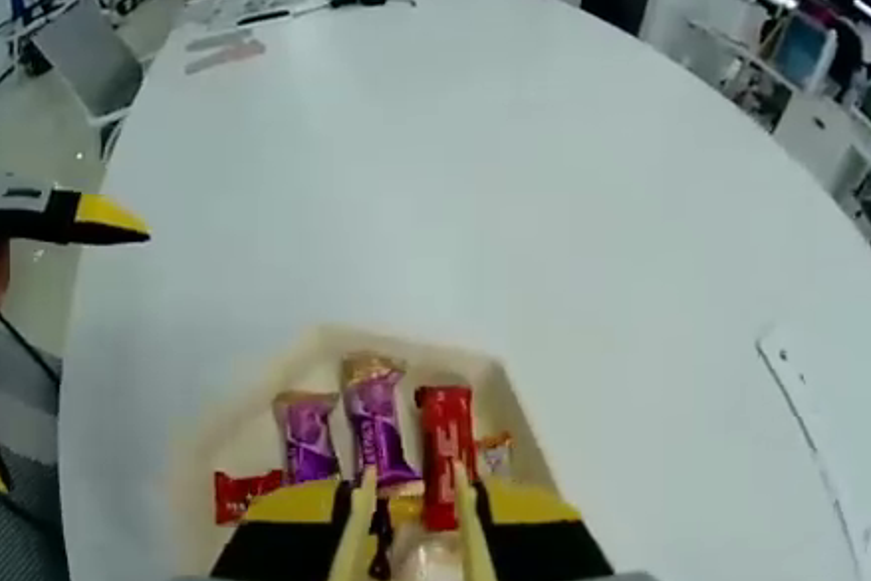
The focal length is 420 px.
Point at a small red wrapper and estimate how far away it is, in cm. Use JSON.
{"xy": [443, 403], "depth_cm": 23.1}
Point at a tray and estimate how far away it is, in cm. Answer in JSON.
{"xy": [235, 439], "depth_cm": 22.6}
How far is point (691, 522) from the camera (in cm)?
20.4
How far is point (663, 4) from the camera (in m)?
1.695
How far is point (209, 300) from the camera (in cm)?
29.3
